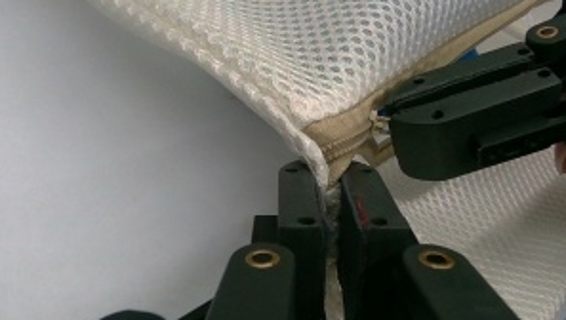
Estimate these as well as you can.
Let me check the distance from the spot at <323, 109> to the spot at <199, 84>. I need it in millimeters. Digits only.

111

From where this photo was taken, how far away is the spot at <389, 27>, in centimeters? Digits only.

10.6

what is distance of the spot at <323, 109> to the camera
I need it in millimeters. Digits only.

97

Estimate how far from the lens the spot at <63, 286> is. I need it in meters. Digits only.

0.123

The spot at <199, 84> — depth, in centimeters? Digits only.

19.4

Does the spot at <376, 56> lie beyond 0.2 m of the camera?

no

